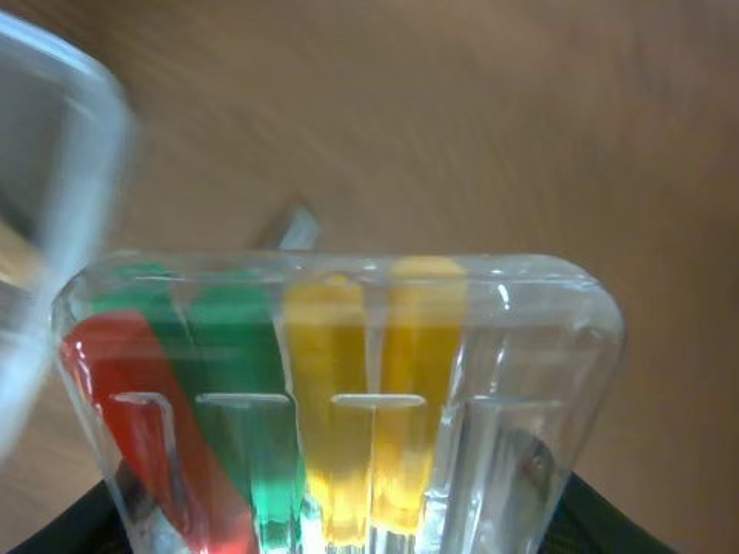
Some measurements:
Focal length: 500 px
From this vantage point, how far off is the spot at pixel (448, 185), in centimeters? Approximately 31.7 cm.
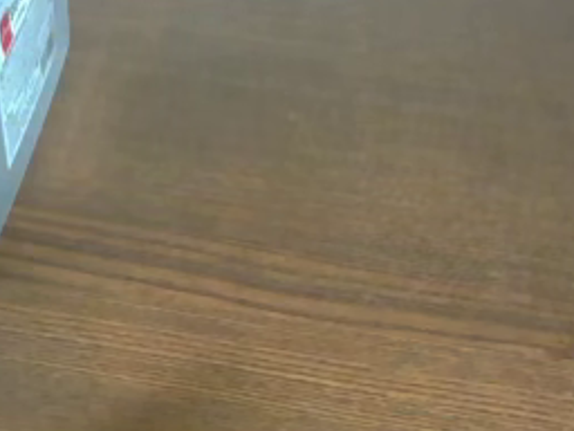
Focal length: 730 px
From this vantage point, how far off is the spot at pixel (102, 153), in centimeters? Approximately 31.8 cm.
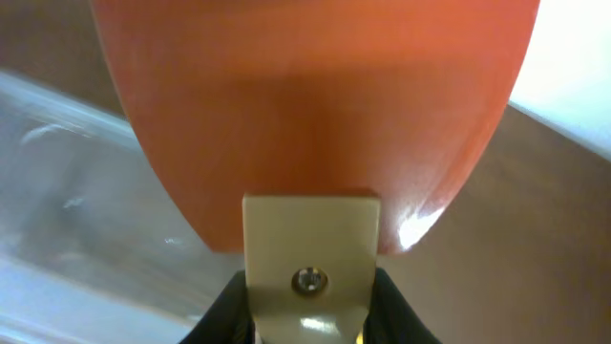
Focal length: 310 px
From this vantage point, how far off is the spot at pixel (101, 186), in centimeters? Approximately 35.0 cm.
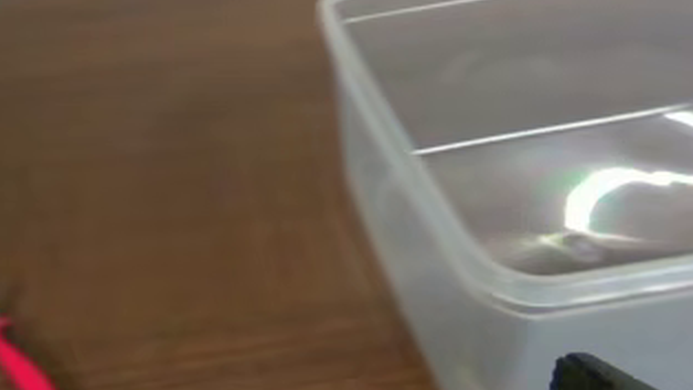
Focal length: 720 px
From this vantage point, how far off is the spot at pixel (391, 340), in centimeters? Approximately 30.2 cm.
